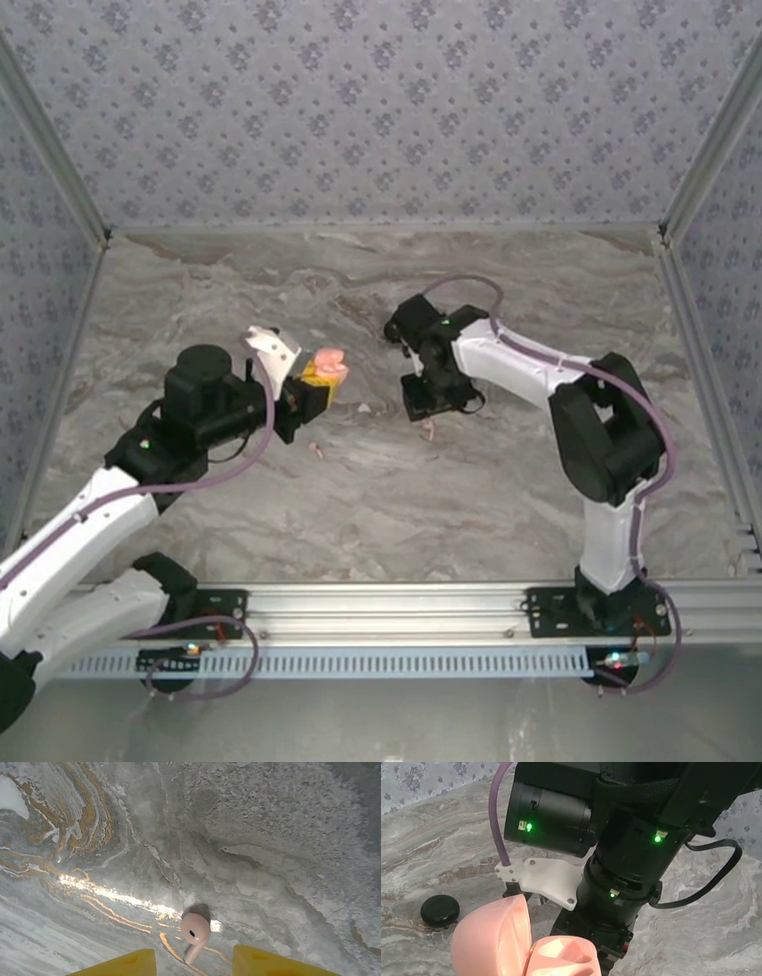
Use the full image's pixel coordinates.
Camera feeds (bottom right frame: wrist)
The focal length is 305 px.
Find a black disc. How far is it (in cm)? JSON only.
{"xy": [440, 910], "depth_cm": 39.7}
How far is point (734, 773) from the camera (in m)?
0.149
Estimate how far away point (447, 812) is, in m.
0.587
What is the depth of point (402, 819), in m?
0.552
